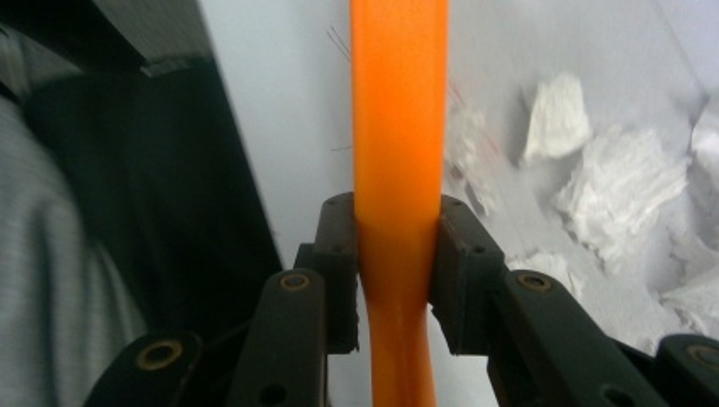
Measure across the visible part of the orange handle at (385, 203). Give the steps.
Physical size ~ 2.0 cm
Opposite edges: (355, 203), (438, 203)
Apparent size = 438 - 355 = 83 px
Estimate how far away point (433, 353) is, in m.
0.165
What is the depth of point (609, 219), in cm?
15.2
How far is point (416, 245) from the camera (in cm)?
9.0
